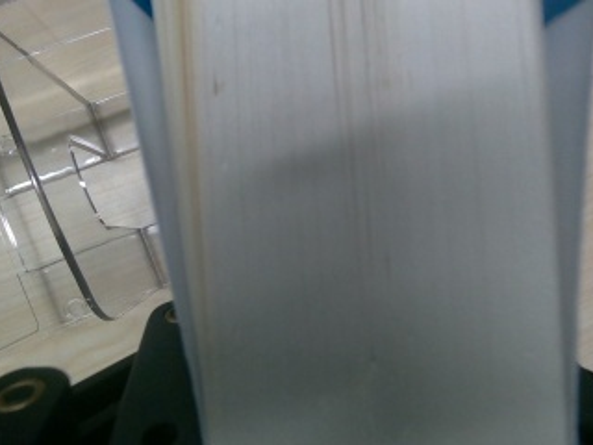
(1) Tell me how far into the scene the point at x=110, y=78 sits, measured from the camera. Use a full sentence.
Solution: The point at x=110, y=78 has a depth from the camera of 11.3 in.
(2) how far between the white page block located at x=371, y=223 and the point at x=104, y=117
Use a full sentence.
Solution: distance from the white page block located at x=371, y=223 to the point at x=104, y=117 is roughly 11.2 in
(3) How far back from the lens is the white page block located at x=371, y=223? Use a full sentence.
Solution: Measured from the camera, the white page block located at x=371, y=223 is 2.2 in away.
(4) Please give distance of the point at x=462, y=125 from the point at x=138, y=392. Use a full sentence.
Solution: Measured in 3D, the distance from the point at x=462, y=125 to the point at x=138, y=392 is 2.5 in.
